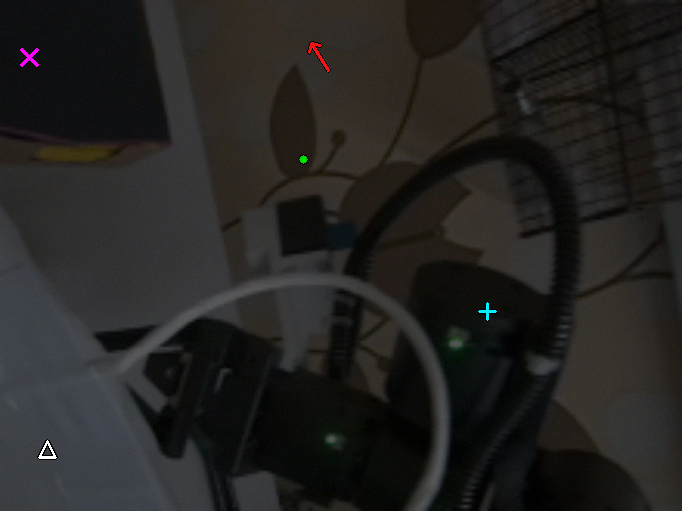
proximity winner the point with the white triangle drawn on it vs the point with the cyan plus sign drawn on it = The point with the white triangle drawn on it.
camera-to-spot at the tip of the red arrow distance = 746 mm.
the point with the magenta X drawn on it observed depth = 445 mm.
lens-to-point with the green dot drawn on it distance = 759 mm.
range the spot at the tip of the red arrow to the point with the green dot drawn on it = 113 mm.
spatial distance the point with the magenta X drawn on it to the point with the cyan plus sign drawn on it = 350 mm.
